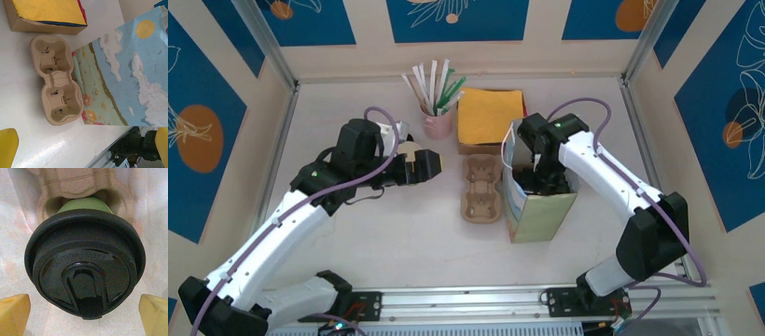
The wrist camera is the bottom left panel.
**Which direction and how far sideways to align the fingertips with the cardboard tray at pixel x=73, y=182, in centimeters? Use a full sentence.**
Relative to the jaws, the side-to-side position of the cardboard tray at pixel x=73, y=182 is 1.2cm left.

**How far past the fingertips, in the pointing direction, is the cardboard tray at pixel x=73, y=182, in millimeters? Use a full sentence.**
The forward offset of the cardboard tray at pixel x=73, y=182 from the gripper's fingertips along the gripper's axis is 81mm.

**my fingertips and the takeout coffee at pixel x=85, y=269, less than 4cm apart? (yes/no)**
Yes

